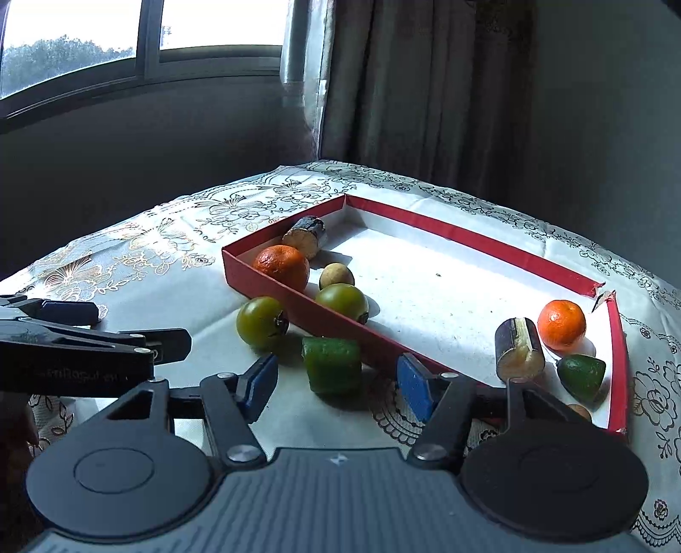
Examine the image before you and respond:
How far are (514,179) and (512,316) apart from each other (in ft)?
3.493

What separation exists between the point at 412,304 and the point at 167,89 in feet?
2.502

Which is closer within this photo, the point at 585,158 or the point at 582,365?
the point at 582,365

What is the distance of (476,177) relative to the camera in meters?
1.008

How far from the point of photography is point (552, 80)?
781 millimetres

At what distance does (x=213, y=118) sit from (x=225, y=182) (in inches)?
6.90

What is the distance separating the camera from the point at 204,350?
0.197 m

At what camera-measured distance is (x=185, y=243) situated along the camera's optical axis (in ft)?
1.032

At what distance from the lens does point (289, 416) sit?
6.42 inches

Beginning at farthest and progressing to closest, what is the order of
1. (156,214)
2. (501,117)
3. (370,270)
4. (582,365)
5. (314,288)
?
(501,117)
(156,214)
(370,270)
(314,288)
(582,365)

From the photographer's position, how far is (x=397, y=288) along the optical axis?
0.877ft

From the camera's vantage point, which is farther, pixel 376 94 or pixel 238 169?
pixel 238 169

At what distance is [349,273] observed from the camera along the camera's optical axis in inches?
9.35

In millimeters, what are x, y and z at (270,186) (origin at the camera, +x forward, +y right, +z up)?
(498, -109, 160)

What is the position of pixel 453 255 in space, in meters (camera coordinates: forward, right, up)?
(0.314, 0.121, 0.029)

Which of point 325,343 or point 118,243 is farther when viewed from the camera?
point 118,243

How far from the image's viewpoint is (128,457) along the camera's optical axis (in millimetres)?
46

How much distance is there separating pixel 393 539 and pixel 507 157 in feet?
4.262

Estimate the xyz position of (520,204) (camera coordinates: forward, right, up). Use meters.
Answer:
(1.064, 0.712, 0.307)

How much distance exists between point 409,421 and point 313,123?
67.0 cm

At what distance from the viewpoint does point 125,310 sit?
21.8cm

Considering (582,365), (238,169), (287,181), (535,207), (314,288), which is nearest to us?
(582,365)

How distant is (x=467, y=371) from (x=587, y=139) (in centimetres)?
111.1
